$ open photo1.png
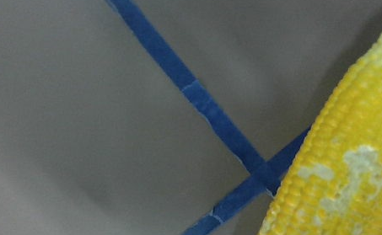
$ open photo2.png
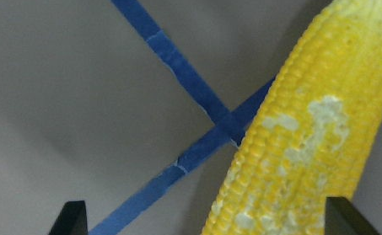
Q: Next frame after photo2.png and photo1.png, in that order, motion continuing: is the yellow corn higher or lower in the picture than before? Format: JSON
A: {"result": "lower"}
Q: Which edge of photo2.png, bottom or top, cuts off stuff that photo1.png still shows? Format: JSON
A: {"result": "top"}
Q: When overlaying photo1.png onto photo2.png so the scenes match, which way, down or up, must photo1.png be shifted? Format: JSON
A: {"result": "up"}
